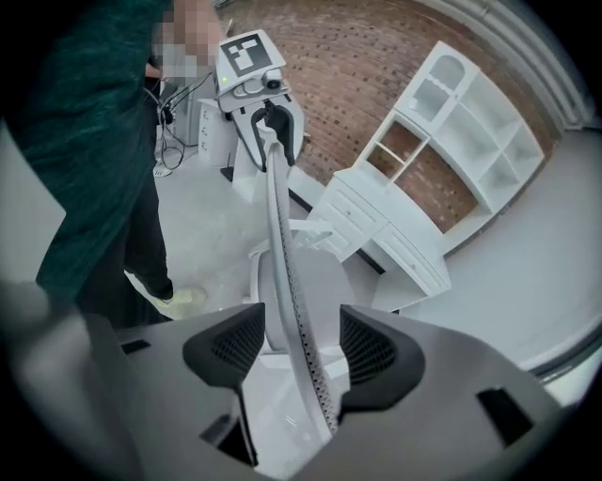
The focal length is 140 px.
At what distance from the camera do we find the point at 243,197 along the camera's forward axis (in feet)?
4.387

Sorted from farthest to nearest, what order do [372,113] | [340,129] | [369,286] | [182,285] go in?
1. [369,286]
2. [340,129]
3. [372,113]
4. [182,285]

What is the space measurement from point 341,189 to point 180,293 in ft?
3.843

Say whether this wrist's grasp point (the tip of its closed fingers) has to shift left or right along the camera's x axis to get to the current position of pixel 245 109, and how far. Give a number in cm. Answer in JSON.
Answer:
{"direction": "left", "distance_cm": 7.3}

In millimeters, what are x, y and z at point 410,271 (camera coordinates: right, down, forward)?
(661, 221, 723)

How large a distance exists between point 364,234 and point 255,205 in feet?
3.403

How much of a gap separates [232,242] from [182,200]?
67.9 cm

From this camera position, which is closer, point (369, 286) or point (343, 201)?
point (343, 201)

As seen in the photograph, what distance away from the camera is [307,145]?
1326 mm

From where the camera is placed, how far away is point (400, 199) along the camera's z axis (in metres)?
1.013

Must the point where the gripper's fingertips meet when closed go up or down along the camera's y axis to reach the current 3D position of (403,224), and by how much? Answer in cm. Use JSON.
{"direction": "up", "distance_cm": 11.8}

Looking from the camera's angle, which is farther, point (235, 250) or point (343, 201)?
point (235, 250)

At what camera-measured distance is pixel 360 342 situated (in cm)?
6.7

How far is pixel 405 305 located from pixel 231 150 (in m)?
2.312

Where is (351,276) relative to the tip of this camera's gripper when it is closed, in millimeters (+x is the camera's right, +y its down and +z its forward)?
(515, 370, 1274)

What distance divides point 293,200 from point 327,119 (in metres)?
0.956

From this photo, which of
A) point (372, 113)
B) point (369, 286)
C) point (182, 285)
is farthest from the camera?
point (369, 286)

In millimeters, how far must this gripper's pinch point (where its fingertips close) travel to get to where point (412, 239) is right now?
869

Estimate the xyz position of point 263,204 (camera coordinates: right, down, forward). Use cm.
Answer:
(-38.9, -32.1, 139.3)

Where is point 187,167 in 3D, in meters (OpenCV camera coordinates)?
(-1.344, -0.802, 1.297)

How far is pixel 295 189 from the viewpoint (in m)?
1.650

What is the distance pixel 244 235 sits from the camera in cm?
111.5

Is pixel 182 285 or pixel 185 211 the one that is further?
pixel 185 211

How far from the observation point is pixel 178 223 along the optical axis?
3.054 feet

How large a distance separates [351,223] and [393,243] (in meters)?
0.272

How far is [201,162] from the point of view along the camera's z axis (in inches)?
55.88

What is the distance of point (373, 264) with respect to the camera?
154.4cm
